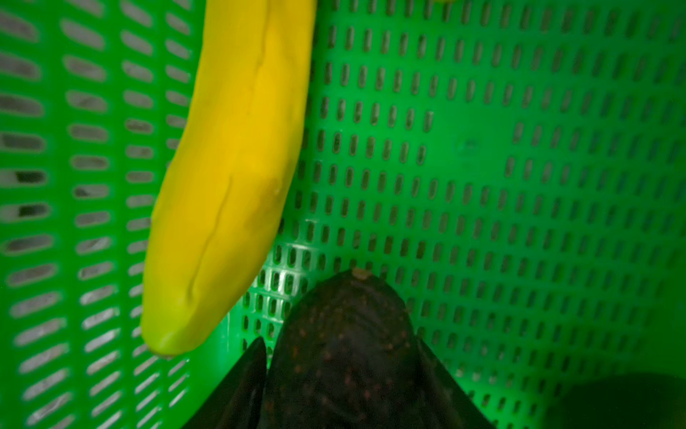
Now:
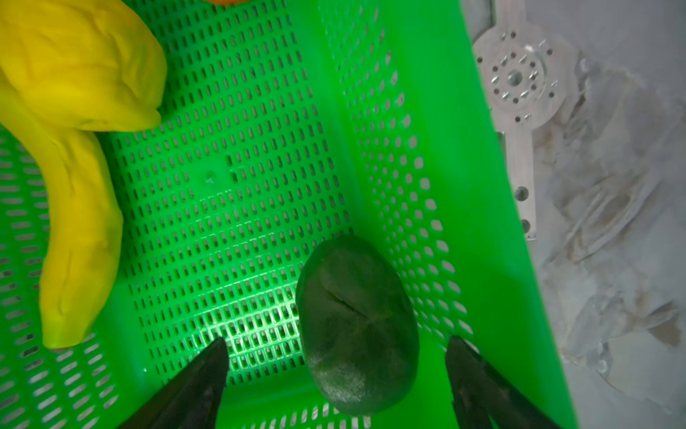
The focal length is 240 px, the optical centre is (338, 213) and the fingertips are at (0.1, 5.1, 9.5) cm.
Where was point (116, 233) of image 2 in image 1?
[292, 167]
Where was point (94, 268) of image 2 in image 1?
[254, 227]
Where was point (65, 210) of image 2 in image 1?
[240, 84]
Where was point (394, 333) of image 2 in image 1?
out of view
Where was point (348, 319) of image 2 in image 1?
out of view
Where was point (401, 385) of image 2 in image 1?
out of view
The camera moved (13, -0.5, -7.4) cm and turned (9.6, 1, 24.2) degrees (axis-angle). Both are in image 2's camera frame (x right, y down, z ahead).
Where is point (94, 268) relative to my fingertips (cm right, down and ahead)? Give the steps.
Match in image 1: (254, 227)
Lens distortion: small
Corrected for the turn = (254, 227) rotated by (-9.6, -1, -24.2) degrees = (269, 303)
Parallax in x = 269 − 94 = 175 px
Pixels from centre = 269 − 338 = -69 px
Depth = (focal length × move right − pixels from centre × move ahead) / parallax = (240 × 13 − (-69) × (-7.4)) / 175 = (3120 − 510.6) / 175 = 2609.4 / 175 = 14.9 cm
Right of the camera ≈ -15.2 cm
Down from the camera ≈ 3.2 cm
Offset = (right, down, depth) − fingertips = (-15.2, 3.2, 14.9) − (0.1, 5.1, 9.5) = (-15.3, -1.9, 5.4) cm
Would the fingertips close on that exact spot? no
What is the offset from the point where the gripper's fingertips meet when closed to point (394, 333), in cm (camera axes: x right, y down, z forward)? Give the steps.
Match in image 1: out of view, so can't triangulate
Depth by eye ≈ 10.7 cm
Right of the camera ≈ 2.5 cm
Down from the camera ≈ 5.0 cm
Offset = (right, down, depth) − fingertips = (2.5, 5.0, 10.7) − (0.1, 5.1, 9.5) = (2.4, -0.1, 1.2) cm
Would the fingertips close on that exact spot? maybe
